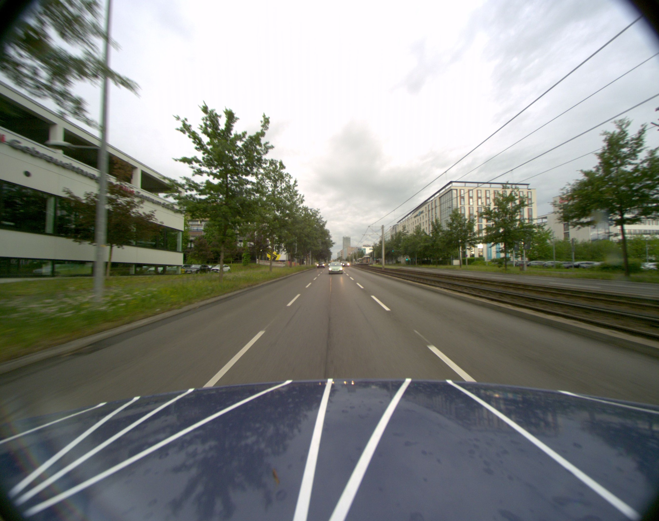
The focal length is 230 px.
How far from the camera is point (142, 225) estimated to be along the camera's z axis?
1501cm

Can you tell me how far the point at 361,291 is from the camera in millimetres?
12336

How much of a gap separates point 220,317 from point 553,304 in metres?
11.4

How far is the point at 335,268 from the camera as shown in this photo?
2922 cm

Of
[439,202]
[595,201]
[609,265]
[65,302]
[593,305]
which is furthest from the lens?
[439,202]

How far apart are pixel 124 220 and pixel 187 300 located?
9469 millimetres

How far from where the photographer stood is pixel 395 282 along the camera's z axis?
1613cm

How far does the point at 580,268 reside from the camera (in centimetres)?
3256

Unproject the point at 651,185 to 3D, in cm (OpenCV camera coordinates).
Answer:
(2556, -619, 1845)

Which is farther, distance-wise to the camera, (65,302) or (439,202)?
(439,202)

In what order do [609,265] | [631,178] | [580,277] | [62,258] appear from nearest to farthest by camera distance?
1. [62,258]
2. [631,178]
3. [580,277]
4. [609,265]

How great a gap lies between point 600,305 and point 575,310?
2.39 meters

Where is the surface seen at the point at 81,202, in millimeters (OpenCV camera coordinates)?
(-15629, -3756, 14495)

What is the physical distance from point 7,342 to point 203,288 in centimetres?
678

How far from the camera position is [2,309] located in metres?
5.39

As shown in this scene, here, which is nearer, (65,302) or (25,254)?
(65,302)

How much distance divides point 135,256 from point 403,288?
22.5 metres

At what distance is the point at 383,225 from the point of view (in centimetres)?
3820

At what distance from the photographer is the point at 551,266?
36.7 meters

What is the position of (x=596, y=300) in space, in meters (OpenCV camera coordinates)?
(10.77, 1.50, 9.37)

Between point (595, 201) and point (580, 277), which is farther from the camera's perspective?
point (580, 277)

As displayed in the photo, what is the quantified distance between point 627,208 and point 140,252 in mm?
39267

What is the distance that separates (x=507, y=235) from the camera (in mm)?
31668
